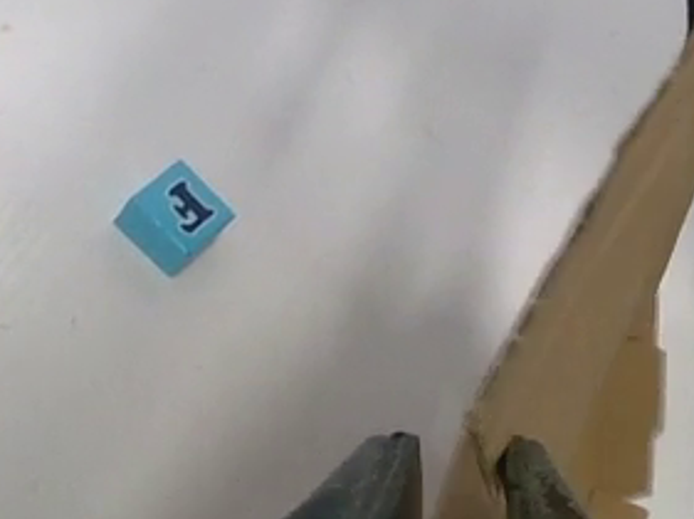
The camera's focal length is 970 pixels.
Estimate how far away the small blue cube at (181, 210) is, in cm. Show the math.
Physical size ≈ 3.4 cm
Edges: (140, 252), (207, 185)
Size in pixels = √((207 − 140)² + (252 − 185)²) = 95 px
Depth = focal length × physical size / size in pixels = 970 × 3.4 / 95 = 34.7 cm
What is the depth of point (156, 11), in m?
0.398
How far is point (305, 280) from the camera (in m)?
0.398
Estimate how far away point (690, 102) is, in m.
0.213
